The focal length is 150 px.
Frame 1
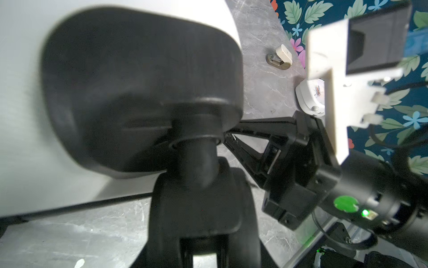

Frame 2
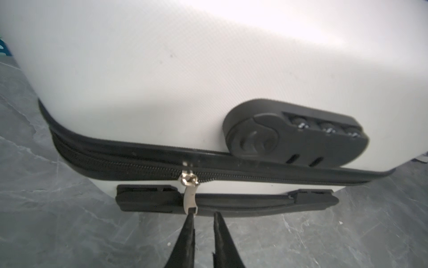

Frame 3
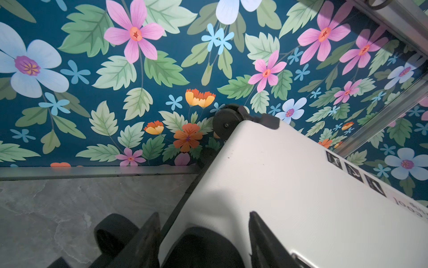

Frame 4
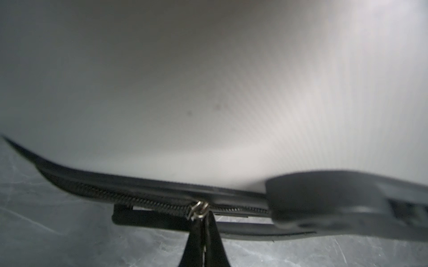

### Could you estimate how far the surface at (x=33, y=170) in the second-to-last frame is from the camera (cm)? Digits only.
26.0

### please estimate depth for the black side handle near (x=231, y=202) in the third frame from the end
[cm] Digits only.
13.9

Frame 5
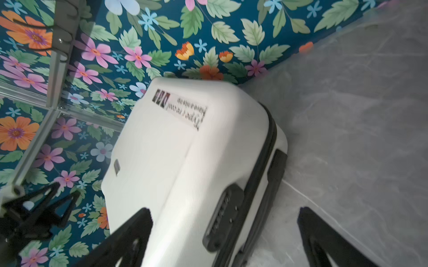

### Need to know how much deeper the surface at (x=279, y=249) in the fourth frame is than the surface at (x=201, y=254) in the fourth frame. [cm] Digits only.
12.7

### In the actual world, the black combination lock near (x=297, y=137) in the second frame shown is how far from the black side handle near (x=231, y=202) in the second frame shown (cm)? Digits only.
8.8

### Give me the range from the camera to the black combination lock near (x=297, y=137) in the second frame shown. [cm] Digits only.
7.6

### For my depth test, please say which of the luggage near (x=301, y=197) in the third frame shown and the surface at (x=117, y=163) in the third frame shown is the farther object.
surface at (x=117, y=163) in the third frame shown

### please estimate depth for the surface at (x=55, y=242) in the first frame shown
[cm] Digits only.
19.6

